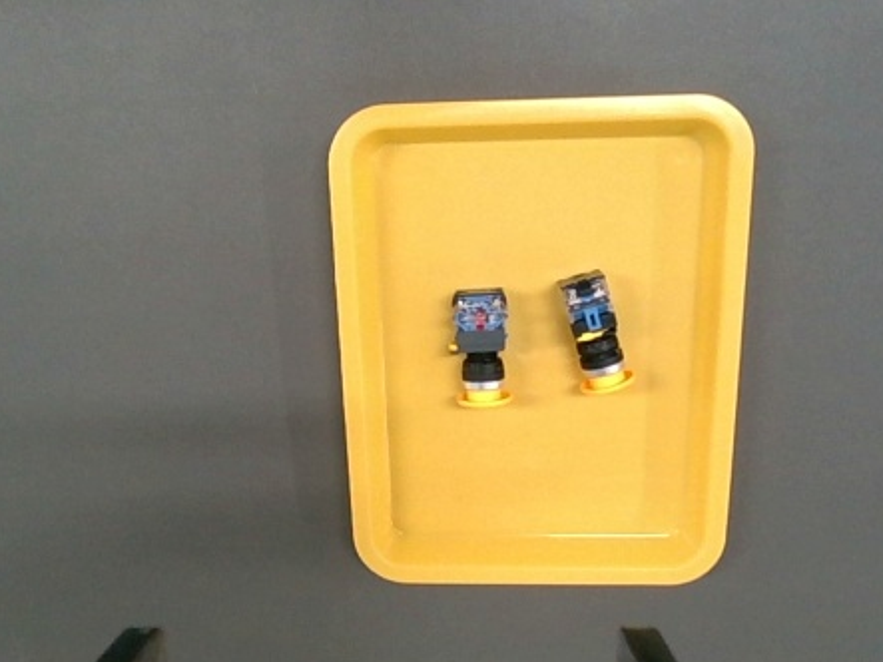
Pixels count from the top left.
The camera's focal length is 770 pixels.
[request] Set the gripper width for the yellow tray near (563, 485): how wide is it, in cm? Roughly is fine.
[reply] approx. 26 centimeters
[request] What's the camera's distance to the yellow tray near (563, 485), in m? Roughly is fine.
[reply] approx. 0.57 meters
